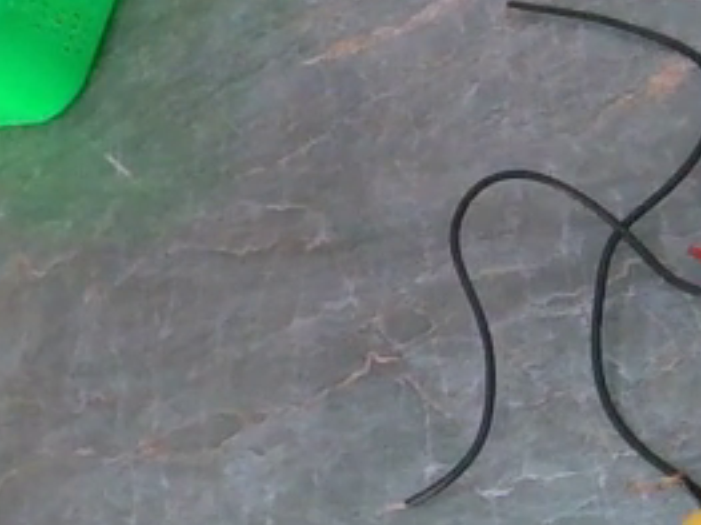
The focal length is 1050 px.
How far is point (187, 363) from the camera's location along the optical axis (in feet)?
1.571

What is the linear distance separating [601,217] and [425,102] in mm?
105

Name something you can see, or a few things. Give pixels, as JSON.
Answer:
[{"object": "black strand", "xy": [614, 238]}]

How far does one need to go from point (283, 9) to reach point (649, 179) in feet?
0.775

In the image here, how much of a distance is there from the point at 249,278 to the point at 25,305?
0.169 metres

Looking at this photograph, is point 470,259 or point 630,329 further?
point 470,259

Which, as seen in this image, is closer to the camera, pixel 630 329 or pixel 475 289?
pixel 630 329

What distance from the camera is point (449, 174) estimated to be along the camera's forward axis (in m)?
0.431

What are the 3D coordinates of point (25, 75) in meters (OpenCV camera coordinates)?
(-0.188, -0.107, 0.580)

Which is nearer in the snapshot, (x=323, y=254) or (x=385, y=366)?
(x=385, y=366)

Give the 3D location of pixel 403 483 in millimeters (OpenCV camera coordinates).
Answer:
(18, 79, 389)

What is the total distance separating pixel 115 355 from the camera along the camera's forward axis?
1.678 ft

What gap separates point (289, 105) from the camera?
508 millimetres

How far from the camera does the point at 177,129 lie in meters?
0.556

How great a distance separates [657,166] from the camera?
0.378m

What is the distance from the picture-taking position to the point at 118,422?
49.1 cm

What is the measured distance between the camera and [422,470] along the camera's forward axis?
387 mm

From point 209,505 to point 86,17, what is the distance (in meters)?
0.318
